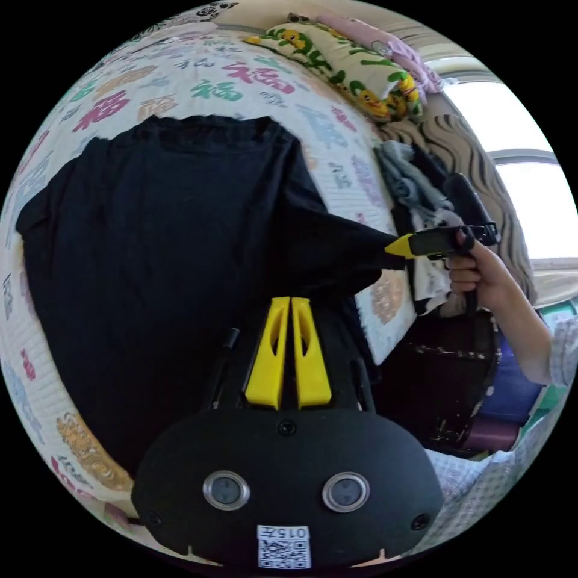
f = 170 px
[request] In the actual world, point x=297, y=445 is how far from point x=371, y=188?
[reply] It's about 48.4 cm.
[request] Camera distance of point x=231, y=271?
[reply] 16.8 cm.
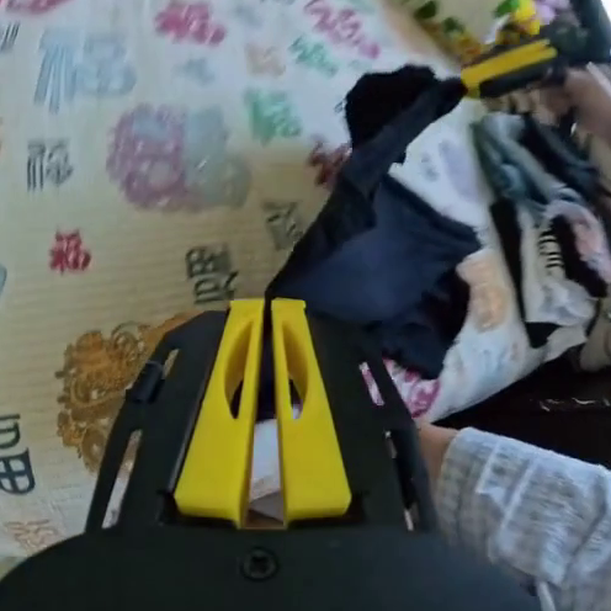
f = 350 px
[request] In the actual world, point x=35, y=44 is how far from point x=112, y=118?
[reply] It's about 17.5 cm.
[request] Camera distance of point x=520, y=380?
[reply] 78.0 cm.
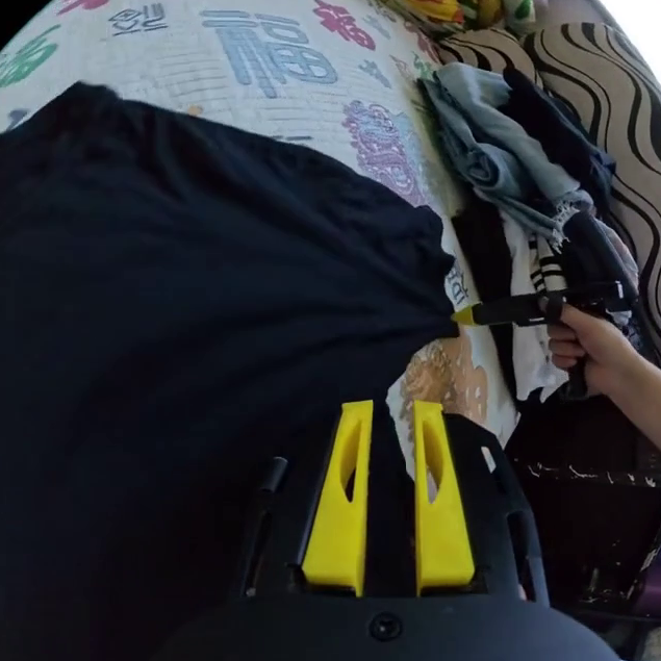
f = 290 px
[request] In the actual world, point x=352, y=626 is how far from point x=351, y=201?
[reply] It's about 24.4 cm.
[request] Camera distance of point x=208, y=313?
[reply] 14.6 cm.
